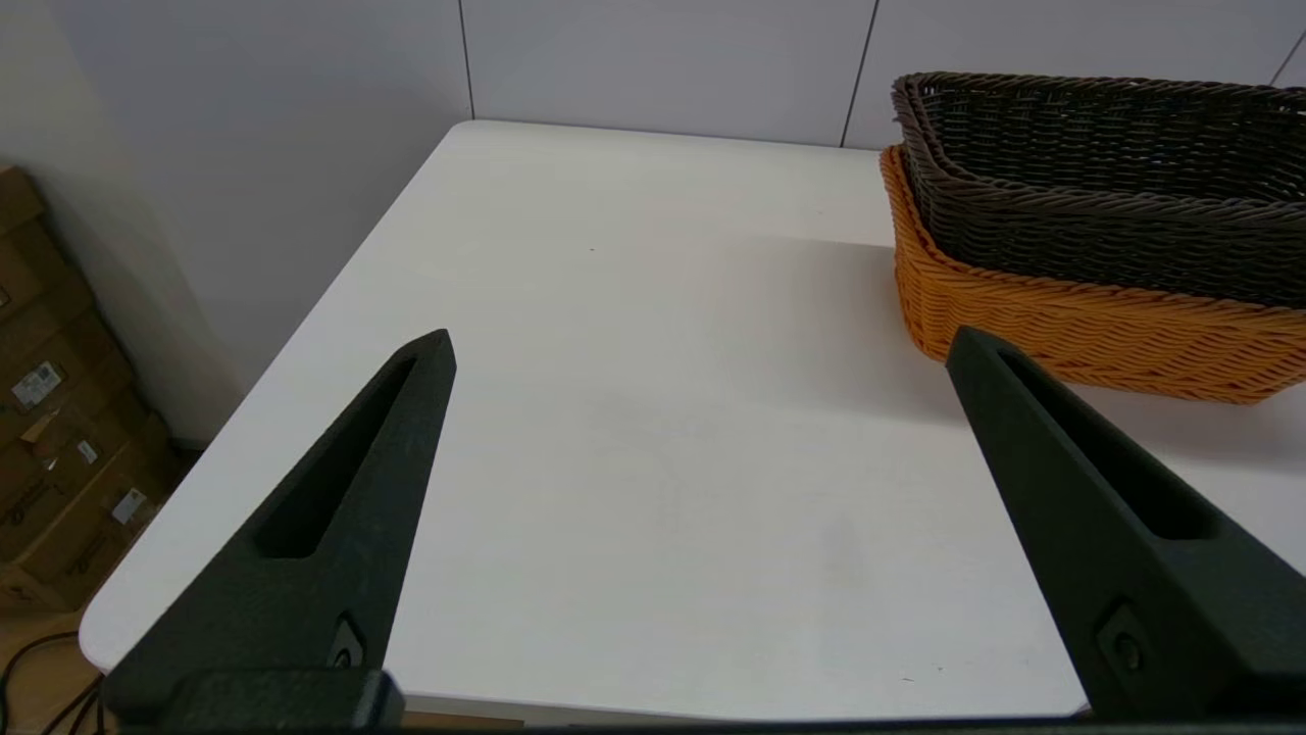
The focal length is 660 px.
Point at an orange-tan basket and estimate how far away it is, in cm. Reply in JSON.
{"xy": [1163, 343], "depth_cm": 39.6}
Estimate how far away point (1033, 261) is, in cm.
39.3
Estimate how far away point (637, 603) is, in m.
0.304
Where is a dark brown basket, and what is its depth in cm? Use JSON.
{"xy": [1090, 164], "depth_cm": 50.4}
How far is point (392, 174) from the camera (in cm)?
74.2
